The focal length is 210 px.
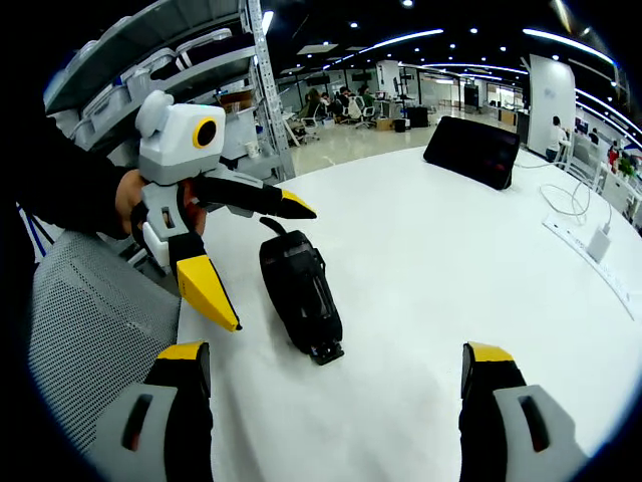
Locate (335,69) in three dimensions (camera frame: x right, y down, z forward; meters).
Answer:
(0.187, -4.990, 4.470)

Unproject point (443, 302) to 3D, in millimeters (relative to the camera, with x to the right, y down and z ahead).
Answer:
(114, 55, 184)

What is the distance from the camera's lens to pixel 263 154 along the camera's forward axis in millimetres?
987

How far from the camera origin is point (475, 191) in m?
0.333

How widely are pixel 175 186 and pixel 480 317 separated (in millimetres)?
303

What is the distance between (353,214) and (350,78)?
6349mm

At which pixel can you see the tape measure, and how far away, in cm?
(302,296), 14.6 cm

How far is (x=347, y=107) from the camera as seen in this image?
4415mm

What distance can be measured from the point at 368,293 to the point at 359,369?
80mm

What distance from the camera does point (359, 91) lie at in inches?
180.28

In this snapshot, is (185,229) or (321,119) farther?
(321,119)

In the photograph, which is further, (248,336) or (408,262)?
(408,262)

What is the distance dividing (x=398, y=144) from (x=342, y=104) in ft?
7.988

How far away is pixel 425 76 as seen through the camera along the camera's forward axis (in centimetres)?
389.2

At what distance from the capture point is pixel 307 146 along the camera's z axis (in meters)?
3.853

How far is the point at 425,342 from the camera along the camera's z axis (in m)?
0.159

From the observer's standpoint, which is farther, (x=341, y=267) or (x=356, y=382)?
(x=341, y=267)

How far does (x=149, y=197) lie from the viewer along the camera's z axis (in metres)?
0.115
